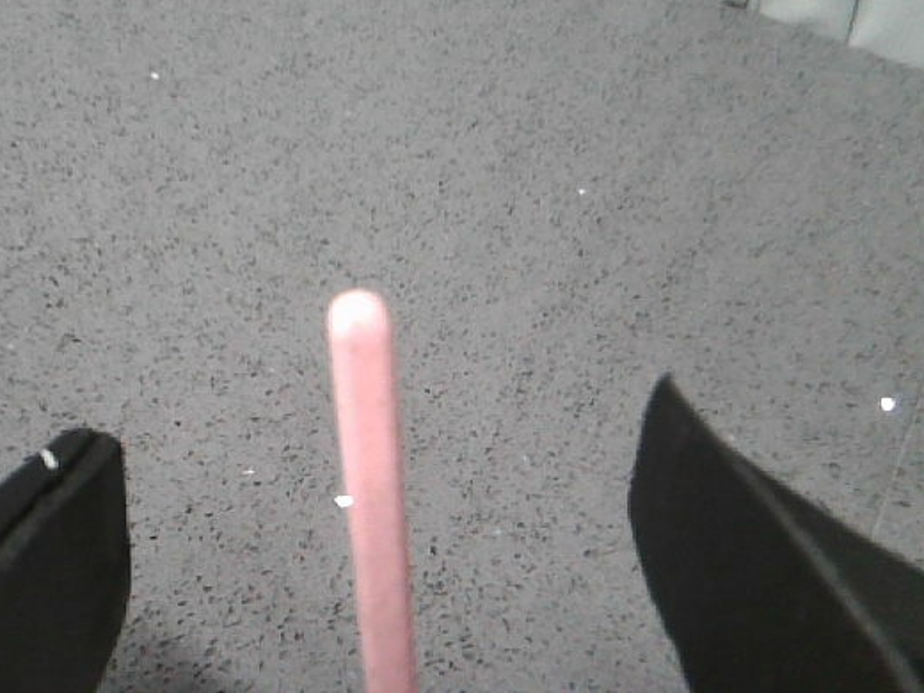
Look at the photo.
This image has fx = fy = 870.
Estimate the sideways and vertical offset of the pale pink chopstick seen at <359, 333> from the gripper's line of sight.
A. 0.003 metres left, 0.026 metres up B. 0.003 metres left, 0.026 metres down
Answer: A
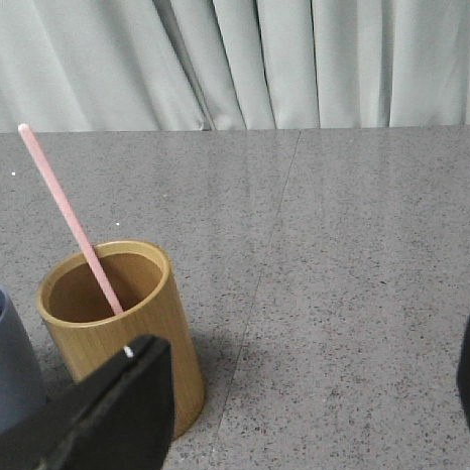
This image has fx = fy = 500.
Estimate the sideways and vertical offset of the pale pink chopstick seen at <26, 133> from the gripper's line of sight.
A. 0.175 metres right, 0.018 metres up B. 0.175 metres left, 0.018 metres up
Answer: B
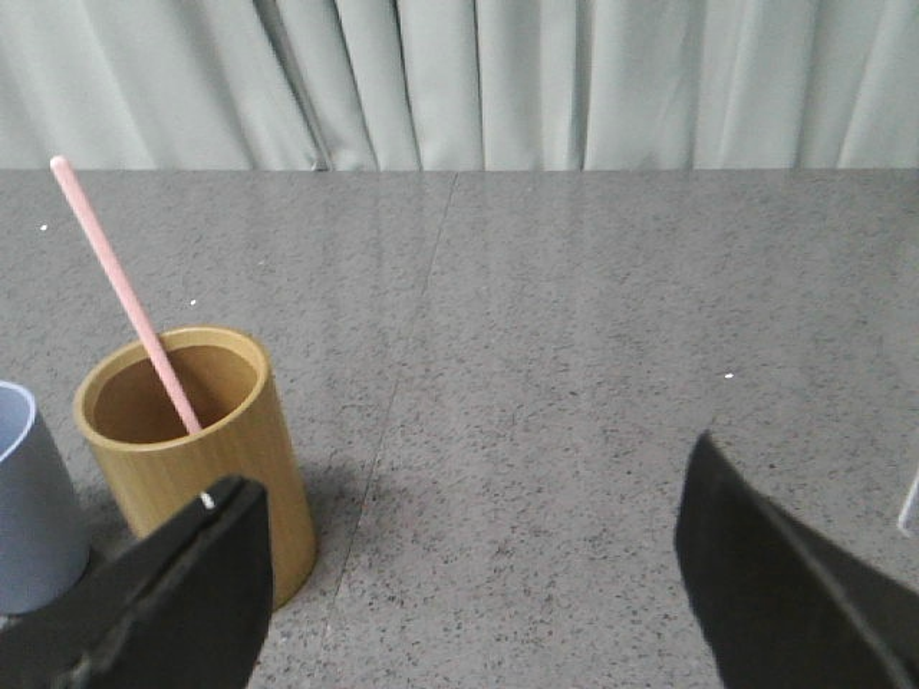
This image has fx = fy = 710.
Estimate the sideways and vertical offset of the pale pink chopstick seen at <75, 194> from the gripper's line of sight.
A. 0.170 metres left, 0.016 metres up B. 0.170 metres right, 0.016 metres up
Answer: A
